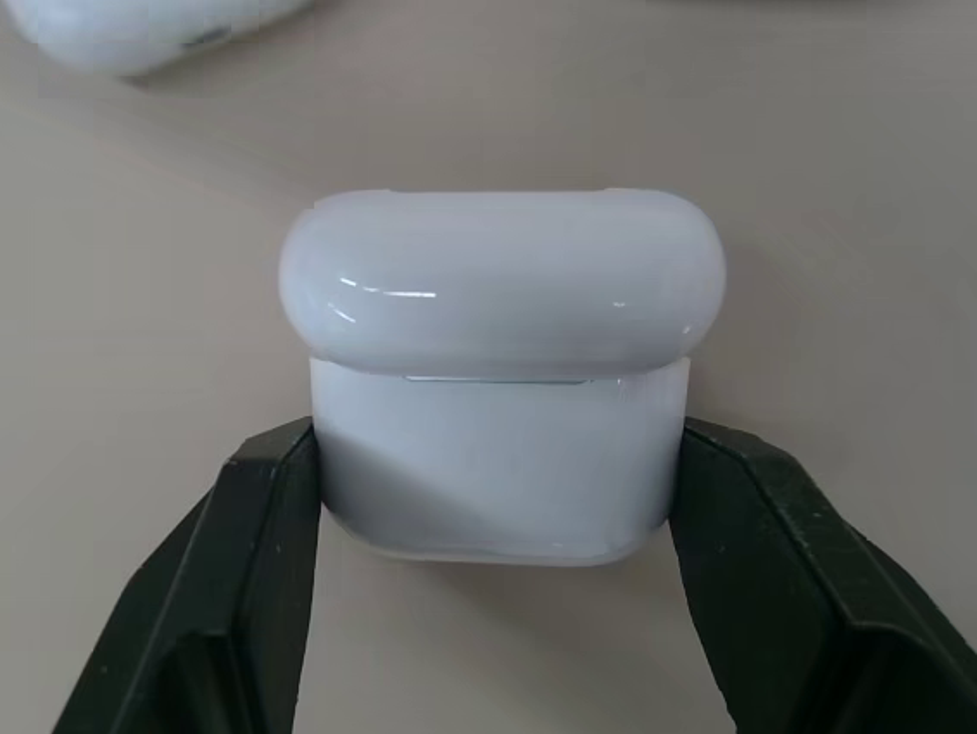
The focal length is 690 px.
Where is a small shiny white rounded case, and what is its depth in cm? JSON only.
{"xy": [499, 337], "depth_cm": 7.3}
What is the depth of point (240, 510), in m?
0.07
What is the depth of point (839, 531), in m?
0.07
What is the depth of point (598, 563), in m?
0.09
